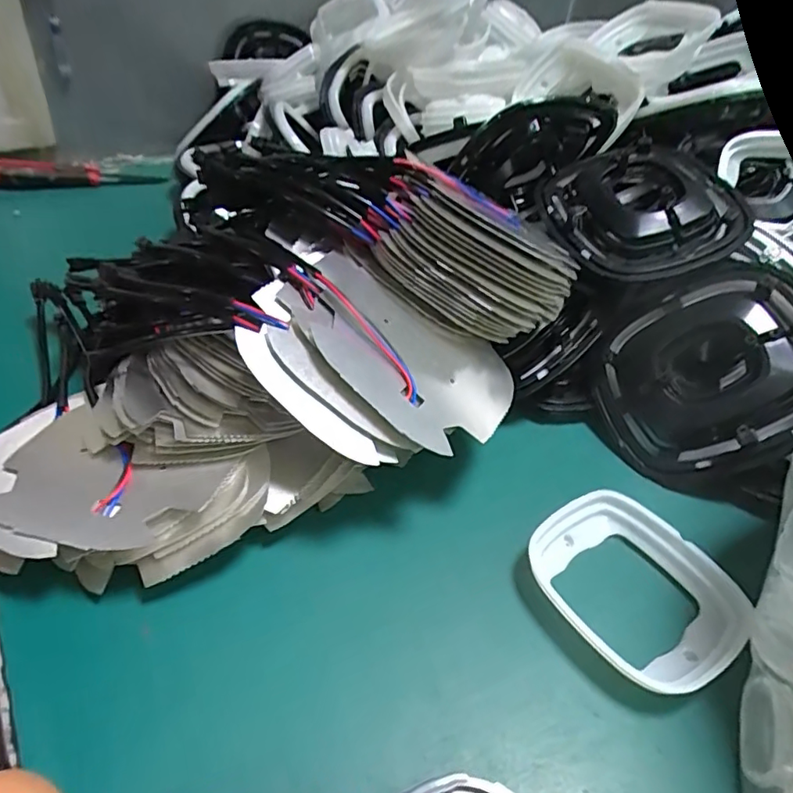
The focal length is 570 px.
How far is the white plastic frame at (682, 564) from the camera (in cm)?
30.4
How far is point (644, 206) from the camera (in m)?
0.390
